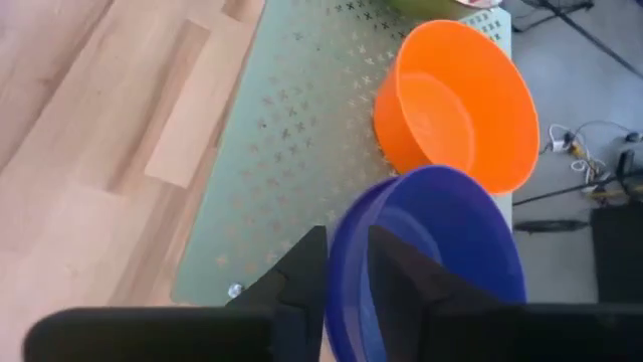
Question: If I wanted my jaws lined up with the orange mini bowl located at (456, 117), how far would I slide sideways? A rough figure will do.
Answer: With respect to the gripper tips, the lateral displacement of the orange mini bowl located at (456, 117) is 94 mm right.

Question: What's the horizontal offset of the blue bowl located at (432, 205) from the tool tip in this view? A rough figure will do.
Answer: The arm's lateral step to align the jaws with the blue bowl located at (432, 205) is 48 mm right.

Question: In the end effector's frame, where vertically is the orange mini bowl located at (456, 117) compared with the gripper's line of pointing? A rough figure will do.
Answer: The up/down move of the end effector in its own frame that lines it up with the orange mini bowl located at (456, 117) is 17 mm up.

Question: How far away along the pointing direction is the blue bowl located at (432, 205) from the gripper fingertips? A rough figure will do.
Answer: The blue bowl located at (432, 205) lies ahead of the gripper tips, along the gripper axis, by 58 mm.

